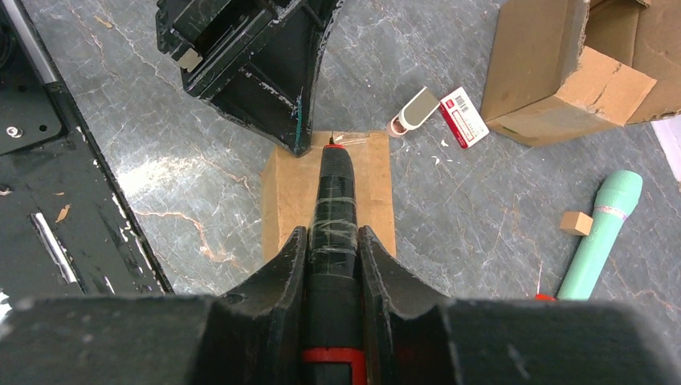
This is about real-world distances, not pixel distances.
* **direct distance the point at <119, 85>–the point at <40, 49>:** 73 mm
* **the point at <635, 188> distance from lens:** 460 mm
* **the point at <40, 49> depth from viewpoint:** 329 mm
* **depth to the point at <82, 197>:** 328 mm
